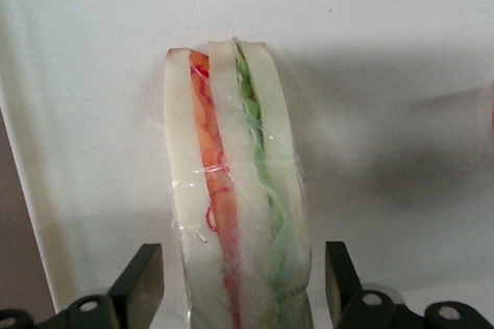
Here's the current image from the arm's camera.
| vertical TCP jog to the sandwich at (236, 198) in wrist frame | 3 cm up |
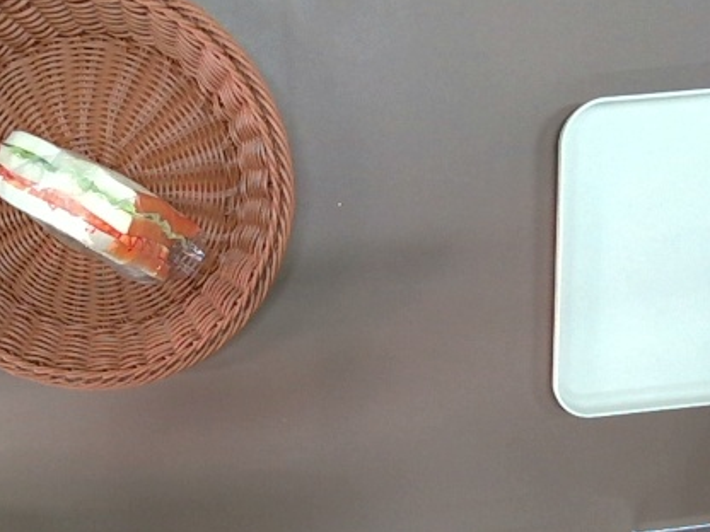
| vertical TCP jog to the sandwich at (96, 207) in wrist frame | 8 cm up |
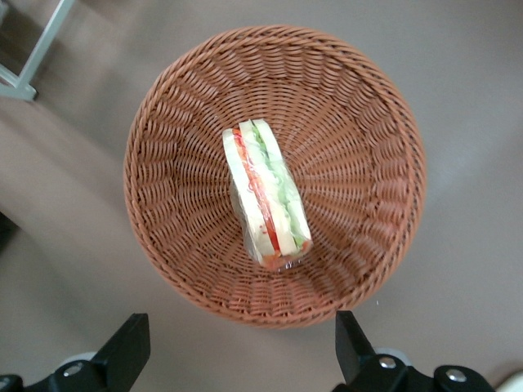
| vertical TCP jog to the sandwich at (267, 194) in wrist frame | 4 cm up |
